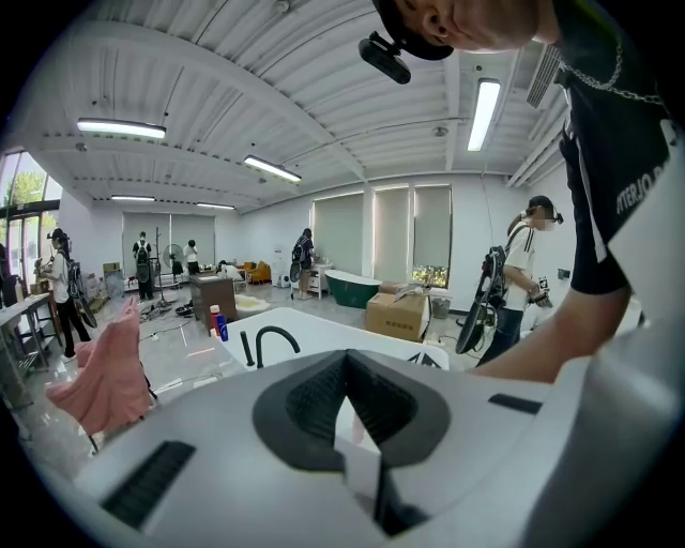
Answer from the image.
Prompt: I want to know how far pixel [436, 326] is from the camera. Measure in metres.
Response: 2.33

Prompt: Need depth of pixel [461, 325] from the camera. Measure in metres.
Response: 2.28

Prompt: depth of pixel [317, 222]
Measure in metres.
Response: 4.28

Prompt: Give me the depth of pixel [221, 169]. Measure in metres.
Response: 2.29

